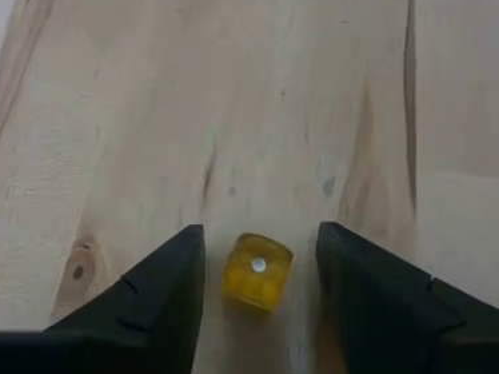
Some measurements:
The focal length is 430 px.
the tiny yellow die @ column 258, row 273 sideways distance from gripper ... Left: 0.3 cm.
